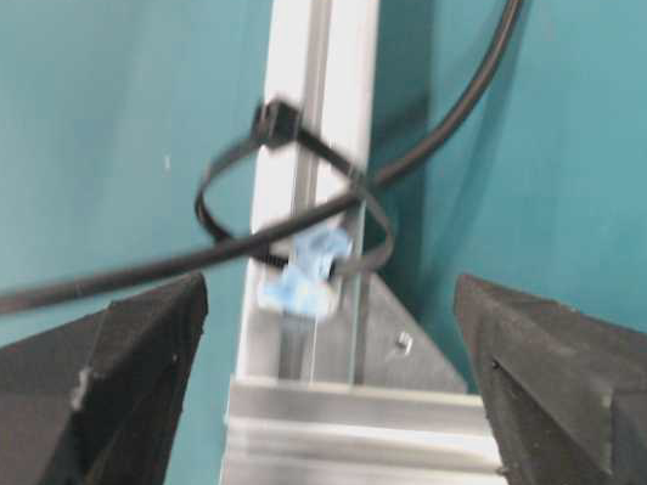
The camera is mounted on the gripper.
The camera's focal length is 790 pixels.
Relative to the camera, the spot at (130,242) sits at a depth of 237 millimetres.
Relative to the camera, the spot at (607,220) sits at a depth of 246 millimetres.
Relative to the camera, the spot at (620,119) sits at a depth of 256 millimetres.
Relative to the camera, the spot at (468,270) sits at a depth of 239 millimetres.
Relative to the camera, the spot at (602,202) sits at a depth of 248 millimetres.
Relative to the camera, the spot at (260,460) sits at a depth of 191 millimetres.
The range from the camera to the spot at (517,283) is 239 millimetres.
